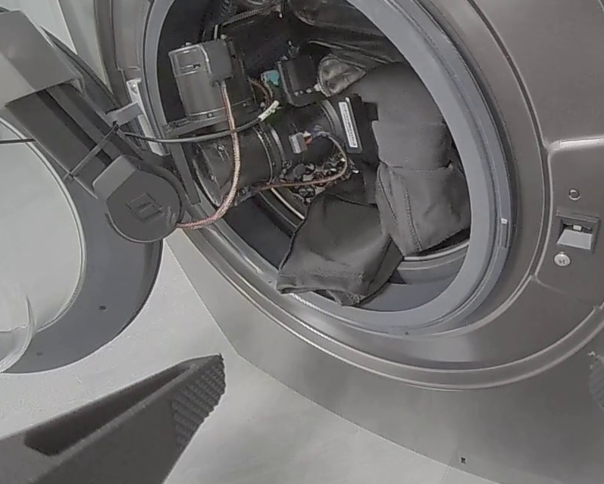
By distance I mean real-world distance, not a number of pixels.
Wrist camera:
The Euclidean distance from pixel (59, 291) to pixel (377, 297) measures 362mm.
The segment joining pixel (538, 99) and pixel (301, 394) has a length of 610mm.
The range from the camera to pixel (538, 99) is 137mm.
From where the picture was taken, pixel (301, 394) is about 653mm away.
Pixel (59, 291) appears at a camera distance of 446mm.
